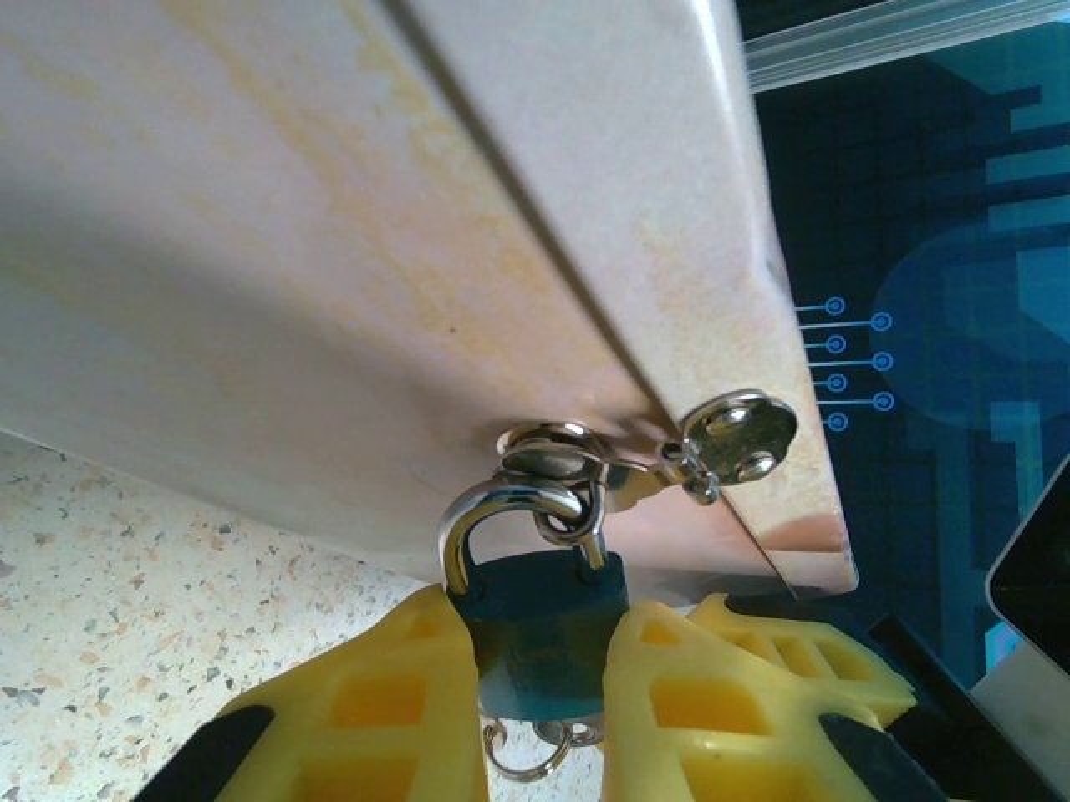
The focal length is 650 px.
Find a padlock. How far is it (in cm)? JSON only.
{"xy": [540, 610], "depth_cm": 8.1}
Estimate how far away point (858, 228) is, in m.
0.615
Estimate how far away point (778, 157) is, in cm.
65.9
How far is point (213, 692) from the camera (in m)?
0.144
